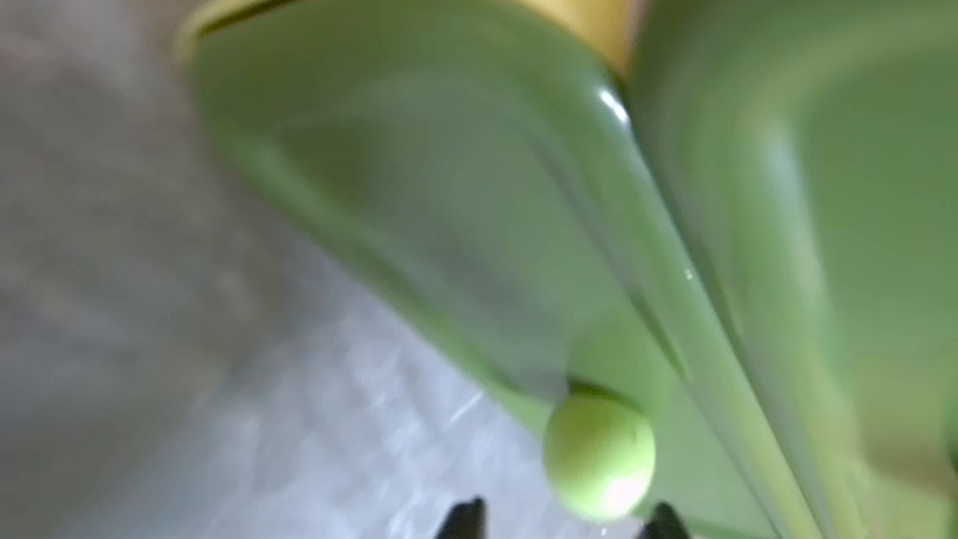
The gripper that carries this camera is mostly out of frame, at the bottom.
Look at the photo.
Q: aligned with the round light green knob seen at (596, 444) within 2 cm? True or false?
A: true
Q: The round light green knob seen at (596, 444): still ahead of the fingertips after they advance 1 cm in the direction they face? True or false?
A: true
